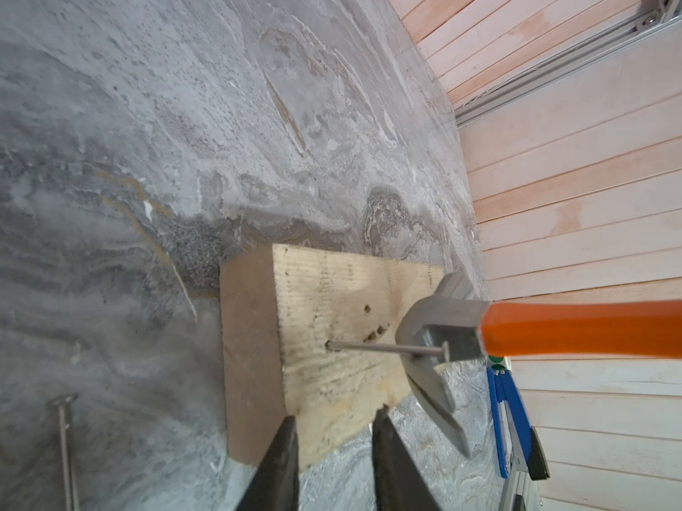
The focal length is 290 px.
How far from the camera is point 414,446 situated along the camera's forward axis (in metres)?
0.239

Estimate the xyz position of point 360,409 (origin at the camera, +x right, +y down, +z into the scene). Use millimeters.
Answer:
(9, 66, 130)

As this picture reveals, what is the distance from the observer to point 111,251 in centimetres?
9.9

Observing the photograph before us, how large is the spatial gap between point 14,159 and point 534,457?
586mm

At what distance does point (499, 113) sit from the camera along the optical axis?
68.2 cm

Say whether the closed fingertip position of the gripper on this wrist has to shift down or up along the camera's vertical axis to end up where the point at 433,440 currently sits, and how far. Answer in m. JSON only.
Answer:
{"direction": "down", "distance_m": 0.111}

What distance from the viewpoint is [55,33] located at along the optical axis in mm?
98

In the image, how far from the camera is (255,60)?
17.6cm

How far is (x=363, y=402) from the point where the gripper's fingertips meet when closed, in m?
0.042

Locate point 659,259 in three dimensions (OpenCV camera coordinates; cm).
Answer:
(58.5, 0.6, 53.9)

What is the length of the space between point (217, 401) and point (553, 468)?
814mm

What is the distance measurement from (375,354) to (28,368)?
128mm

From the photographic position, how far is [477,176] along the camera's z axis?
709mm

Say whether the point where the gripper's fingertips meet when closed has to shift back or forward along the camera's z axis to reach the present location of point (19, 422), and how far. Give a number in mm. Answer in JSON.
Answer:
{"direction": "back", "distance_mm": 20}

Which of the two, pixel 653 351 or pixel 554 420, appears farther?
pixel 554 420

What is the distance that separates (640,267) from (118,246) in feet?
2.587

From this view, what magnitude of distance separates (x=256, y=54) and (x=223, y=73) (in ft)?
0.118

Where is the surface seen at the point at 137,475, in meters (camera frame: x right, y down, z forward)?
(-0.068, 0.068, 0.092)

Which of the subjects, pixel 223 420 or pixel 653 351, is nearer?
pixel 653 351

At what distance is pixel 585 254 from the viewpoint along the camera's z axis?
1.962 ft

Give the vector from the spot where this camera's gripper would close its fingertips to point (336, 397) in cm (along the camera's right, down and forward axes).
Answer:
(0.0, 0.3, 2.4)

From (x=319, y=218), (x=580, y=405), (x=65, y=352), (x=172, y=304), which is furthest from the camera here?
(x=580, y=405)

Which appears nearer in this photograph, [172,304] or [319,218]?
[172,304]

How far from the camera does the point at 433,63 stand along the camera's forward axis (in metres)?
0.563

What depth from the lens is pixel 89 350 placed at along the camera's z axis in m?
0.089

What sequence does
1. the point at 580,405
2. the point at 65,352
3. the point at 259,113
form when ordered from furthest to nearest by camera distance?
1. the point at 580,405
2. the point at 259,113
3. the point at 65,352

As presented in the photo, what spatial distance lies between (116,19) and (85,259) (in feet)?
0.306
